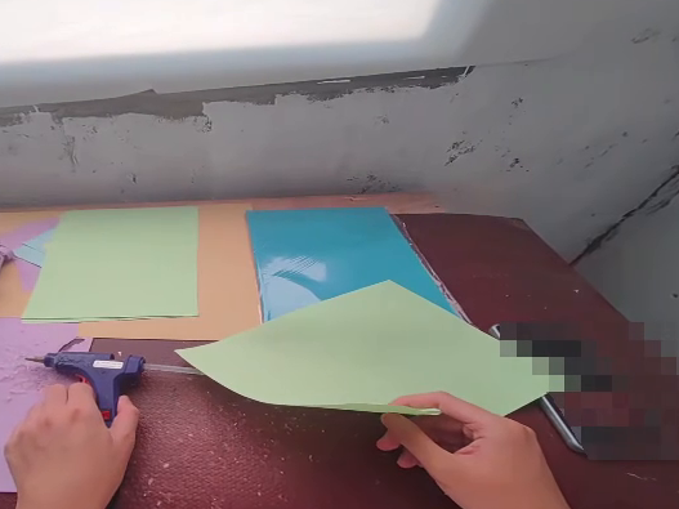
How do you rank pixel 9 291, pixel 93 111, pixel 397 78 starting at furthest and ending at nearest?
pixel 397 78 > pixel 93 111 > pixel 9 291

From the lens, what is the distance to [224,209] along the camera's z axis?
0.648 meters

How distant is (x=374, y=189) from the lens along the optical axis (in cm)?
82.1

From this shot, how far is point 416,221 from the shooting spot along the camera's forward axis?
68.9cm

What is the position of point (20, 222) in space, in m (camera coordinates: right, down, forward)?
(-0.489, -0.083, 0.541)

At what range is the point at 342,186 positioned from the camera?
31.41 inches

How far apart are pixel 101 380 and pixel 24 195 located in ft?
1.829

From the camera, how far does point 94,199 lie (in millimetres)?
672

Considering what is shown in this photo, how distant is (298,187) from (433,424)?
55.7cm

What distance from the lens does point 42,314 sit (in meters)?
0.393

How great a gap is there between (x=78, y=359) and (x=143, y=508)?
17.9 centimetres

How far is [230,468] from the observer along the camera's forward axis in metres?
0.300

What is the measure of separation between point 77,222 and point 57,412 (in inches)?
17.25

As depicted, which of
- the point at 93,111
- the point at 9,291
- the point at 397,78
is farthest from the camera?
the point at 397,78

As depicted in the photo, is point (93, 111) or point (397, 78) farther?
point (397, 78)

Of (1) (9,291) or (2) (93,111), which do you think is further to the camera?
(2) (93,111)

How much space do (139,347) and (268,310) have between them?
0.157 m

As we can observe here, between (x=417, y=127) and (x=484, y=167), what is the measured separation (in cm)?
17.0

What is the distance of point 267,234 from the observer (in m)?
0.593

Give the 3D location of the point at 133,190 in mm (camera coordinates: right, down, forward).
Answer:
(-352, -159, 683)

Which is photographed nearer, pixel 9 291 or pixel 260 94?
pixel 9 291

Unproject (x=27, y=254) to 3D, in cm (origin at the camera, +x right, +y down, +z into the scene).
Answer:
(-41.8, -1.2, 47.0)

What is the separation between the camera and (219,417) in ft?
1.109
